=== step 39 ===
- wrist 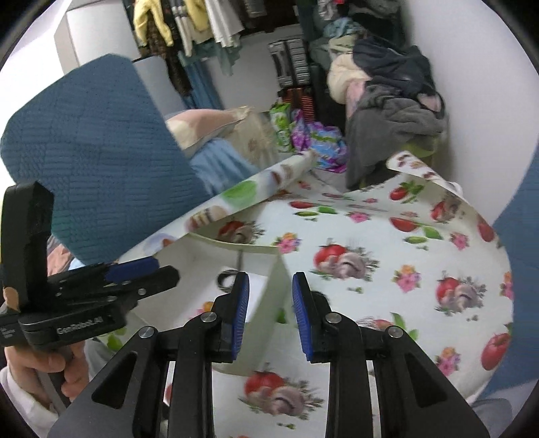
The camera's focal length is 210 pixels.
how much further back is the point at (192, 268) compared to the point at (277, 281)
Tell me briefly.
The point at (192, 268) sits 153 millimetres further back.
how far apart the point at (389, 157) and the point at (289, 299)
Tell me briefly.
The distance is about 558 millimetres.
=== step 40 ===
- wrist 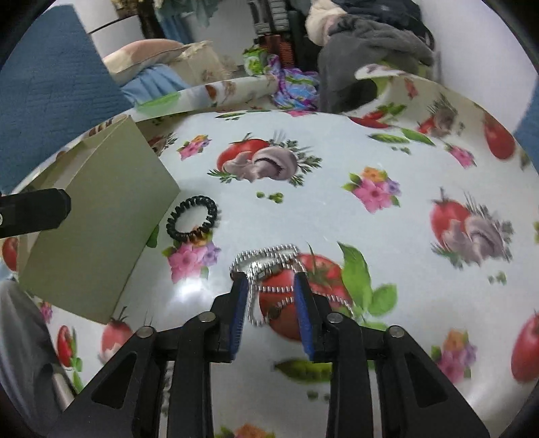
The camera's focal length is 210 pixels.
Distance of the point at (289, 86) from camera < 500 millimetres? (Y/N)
N
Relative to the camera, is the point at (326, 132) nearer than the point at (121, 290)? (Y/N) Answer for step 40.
N
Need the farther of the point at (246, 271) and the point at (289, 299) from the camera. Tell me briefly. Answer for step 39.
The point at (246, 271) lies farther out.
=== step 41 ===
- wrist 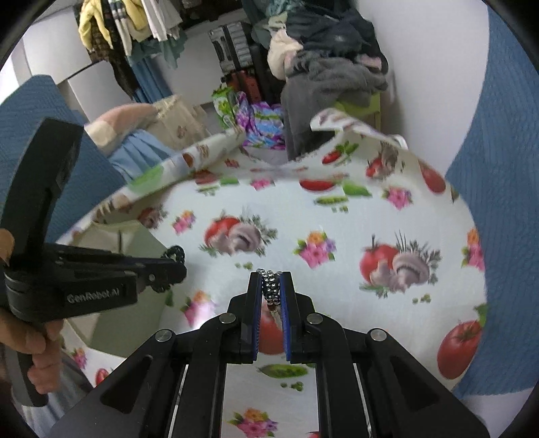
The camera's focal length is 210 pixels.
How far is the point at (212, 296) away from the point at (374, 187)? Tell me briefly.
About 303 millimetres, straight-line.
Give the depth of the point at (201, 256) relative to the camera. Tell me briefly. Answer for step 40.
Maybe 170 millimetres.
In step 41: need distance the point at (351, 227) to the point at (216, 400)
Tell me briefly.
That's roughly 280 millimetres.
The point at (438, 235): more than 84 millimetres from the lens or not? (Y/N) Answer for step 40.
Y
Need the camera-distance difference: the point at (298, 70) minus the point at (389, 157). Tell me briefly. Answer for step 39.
By about 616 millimetres.
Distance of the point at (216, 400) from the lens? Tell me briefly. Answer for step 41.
That's 42 millimetres.
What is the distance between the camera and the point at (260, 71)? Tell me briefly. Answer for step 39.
1751 millimetres from the camera.
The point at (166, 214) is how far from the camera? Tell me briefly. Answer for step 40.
I'd estimate 209 millimetres.
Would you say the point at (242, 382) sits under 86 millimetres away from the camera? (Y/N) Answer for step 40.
N
